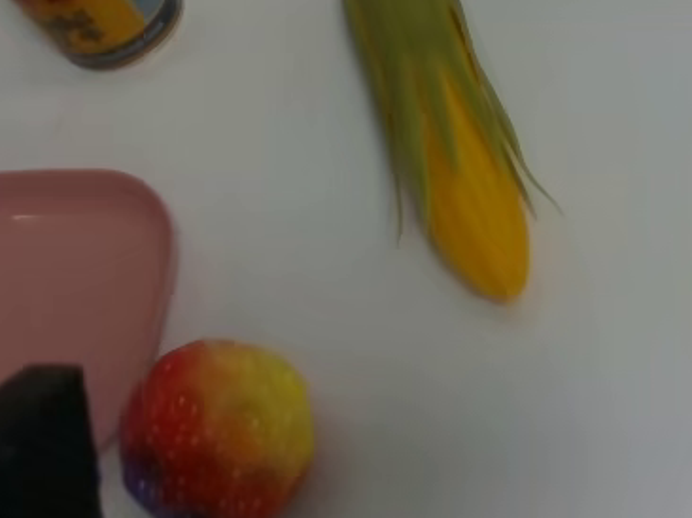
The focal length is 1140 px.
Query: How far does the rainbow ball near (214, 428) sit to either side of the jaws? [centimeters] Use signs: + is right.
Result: -9.4
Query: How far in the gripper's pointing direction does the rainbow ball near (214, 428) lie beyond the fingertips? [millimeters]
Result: 201
